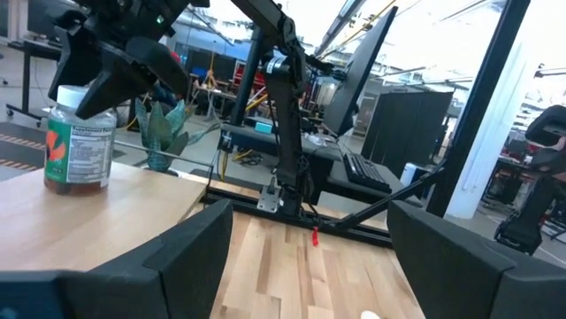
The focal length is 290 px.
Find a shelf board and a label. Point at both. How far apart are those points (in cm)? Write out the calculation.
Shelf board: pixel (97, 221), depth ≈ 28.0 cm
Label: pixel (80, 146), depth ≈ 29.9 cm
Difference across the image ≈ 8.1 cm
Depth difference = 29.9 - 28.0 = 1.9 cm
Distance = √(difference across the image² + depth difference²) = √(8.1² + 1.9²) = 8.3 cm
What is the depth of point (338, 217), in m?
0.810
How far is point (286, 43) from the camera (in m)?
0.497
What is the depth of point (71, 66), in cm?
31.6
